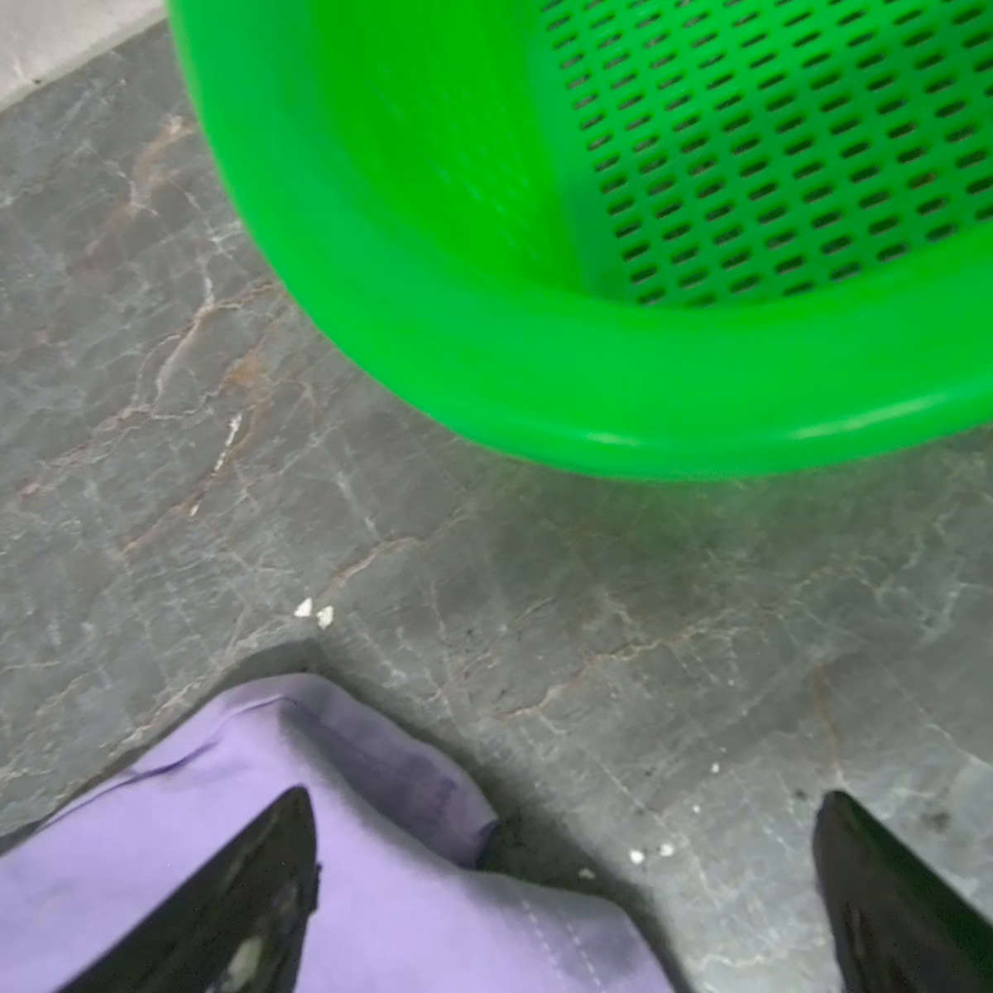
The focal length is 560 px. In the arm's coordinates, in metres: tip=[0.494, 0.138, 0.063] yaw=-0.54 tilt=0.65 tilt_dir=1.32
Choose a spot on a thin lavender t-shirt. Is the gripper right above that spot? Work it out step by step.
Thin lavender t-shirt: at (417, 925)
Going straight down, the gripper lands at: (605, 739)
Gap right in the image ≈ -0.049 m
Gap up in the image ≈ -0.045 m
Image right, in the arm's axes = (cos(yaw), sin(yaw)) = (cos(-0.54), sin(-0.54)) = (0.858, -0.514)
Image up, in the arm's axes = (-sin(yaw), cos(yaw)) = (0.514, 0.858)
Move = gap right × image right + gap up × image up = -0.049 × (0.858, -0.514) + (-0.045) × (0.514, 0.858) = (-0.065, -0.013) m
Goal = tip + move = (0.494, 0.138) + (-0.065, -0.013) = (0.429, 0.125) m
Length of the move = √((-0.065)² + (-0.013)²) = 0.066 m
Lined up (within 0.02 m)? 0.066 ≥ 0.02, so no
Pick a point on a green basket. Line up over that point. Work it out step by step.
Green basket: at (682, 239)
Going straight down, the gripper lands at: (605, 739)
Gap right in the image ≈ 0.023 m
Gap up in the image ≈ 0.121 m
Image right, in the arm's axes = (cos(yaw), sin(yaw)) = (cos(-0.54), sin(-0.54)) = (0.858, -0.514)
Image up, in the arm's axes = (-sin(yaw), cos(yaw)) = (0.514, 0.858)
Move = gap right × image right + gap up × image up = 0.023 × (0.858, -0.514) + 0.121 × (0.514, 0.858) = (0.082, 0.092) m
Goal = tip + move = (0.494, 0.138) + (0.082, 0.092) = (0.576, 0.230) m
Length of the move = √(0.082² + 0.092²) = 0.123 m
Already lined up (within 0.02 m)? 0.123 ≥ 0.02, so no
